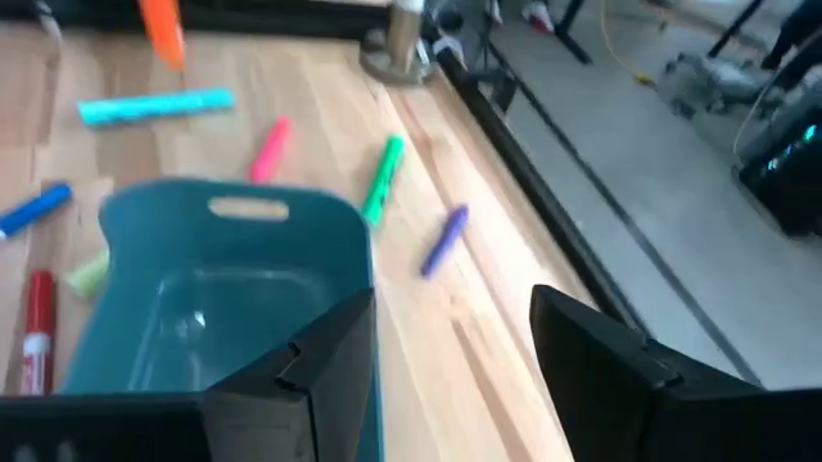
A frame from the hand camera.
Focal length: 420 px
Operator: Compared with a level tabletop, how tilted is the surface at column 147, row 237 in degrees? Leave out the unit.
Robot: 80
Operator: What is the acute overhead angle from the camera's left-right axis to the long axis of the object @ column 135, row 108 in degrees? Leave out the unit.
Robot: 32
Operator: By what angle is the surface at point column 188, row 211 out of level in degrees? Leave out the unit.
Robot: 79
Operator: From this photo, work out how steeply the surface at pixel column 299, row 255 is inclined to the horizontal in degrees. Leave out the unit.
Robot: 81
